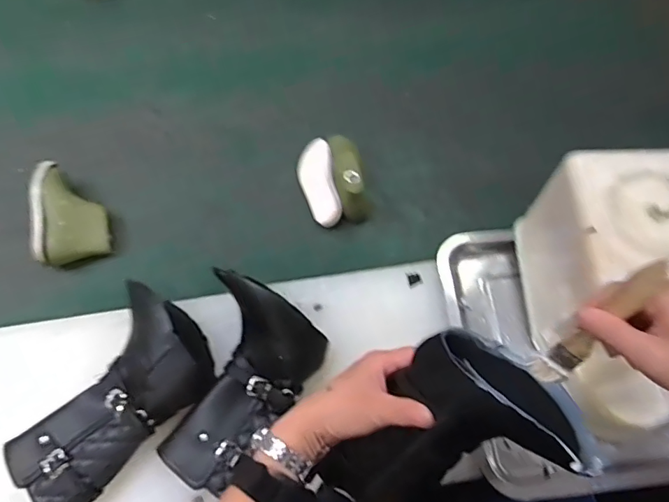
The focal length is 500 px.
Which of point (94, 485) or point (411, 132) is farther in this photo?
point (411, 132)

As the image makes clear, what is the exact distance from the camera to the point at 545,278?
1.687 ft

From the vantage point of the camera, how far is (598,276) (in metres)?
0.415

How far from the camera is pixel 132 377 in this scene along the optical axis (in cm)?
50.4

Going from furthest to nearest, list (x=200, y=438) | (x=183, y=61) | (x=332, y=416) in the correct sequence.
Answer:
(x=183, y=61), (x=200, y=438), (x=332, y=416)

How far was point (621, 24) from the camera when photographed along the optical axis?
29.33 inches

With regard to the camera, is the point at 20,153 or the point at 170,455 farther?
the point at 20,153

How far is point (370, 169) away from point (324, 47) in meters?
0.240

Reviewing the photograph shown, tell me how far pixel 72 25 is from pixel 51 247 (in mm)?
486

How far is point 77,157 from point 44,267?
195mm

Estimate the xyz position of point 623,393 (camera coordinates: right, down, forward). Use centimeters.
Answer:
(27.5, 13.6, 45.7)

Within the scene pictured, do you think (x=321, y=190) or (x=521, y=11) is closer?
(x=321, y=190)

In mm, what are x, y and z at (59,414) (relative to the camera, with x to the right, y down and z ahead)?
(-264, 158, 503)

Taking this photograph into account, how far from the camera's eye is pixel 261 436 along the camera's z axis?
1.311 feet

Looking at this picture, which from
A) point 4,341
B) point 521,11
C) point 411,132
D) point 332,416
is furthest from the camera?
point 521,11

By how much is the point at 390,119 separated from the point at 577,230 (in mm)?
410

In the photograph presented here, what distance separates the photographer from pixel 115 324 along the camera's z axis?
0.593 metres

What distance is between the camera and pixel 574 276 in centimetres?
45.5

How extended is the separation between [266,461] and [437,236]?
0.403m

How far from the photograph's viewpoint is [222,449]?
0.472m

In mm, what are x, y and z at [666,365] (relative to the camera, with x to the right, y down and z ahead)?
(216, 74, 309)

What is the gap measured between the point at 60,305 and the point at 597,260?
22.86 inches

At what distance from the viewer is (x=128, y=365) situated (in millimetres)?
512
